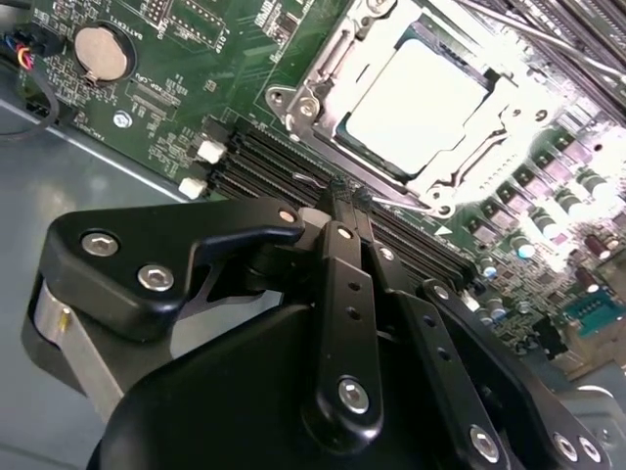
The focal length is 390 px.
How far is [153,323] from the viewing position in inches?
2.71

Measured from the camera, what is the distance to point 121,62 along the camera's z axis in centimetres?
15.1

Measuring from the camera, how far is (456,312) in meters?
0.110

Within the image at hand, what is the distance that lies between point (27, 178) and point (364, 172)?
14.5 centimetres

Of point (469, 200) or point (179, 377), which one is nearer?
point (179, 377)

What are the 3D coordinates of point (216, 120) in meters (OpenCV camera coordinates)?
(-0.037, -0.044, 0.152)

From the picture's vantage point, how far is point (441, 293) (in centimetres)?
11.8

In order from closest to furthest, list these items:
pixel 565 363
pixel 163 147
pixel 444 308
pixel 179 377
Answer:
pixel 179 377
pixel 444 308
pixel 163 147
pixel 565 363

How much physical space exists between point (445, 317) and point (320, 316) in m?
0.046

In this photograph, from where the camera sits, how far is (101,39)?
0.146m

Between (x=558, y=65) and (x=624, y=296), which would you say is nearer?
(x=558, y=65)

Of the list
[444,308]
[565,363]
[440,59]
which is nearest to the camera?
[444,308]

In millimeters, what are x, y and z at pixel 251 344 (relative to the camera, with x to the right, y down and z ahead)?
(-11, 21, 72)

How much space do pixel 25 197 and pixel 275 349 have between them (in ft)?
0.526

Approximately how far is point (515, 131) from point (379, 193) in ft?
0.206

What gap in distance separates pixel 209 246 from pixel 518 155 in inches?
5.67

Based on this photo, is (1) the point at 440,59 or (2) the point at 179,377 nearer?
(2) the point at 179,377

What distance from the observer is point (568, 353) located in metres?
0.203

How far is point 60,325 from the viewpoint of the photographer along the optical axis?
7.3cm

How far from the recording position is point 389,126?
0.515 ft

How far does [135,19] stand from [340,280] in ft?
0.431

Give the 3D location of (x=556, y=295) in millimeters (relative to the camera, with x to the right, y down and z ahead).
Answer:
(135, 34, 212)

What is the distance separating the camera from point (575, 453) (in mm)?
76
